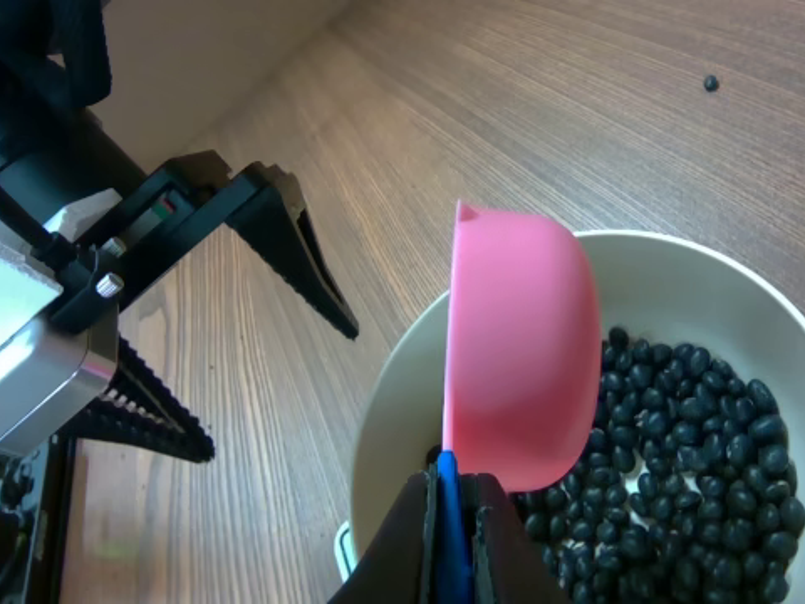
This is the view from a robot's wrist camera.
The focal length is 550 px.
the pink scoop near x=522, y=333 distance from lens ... 12 centimeters.
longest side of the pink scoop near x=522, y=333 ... 7 centimeters.
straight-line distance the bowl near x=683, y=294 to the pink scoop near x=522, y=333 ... 11 centimeters.
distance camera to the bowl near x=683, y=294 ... 20 centimeters.
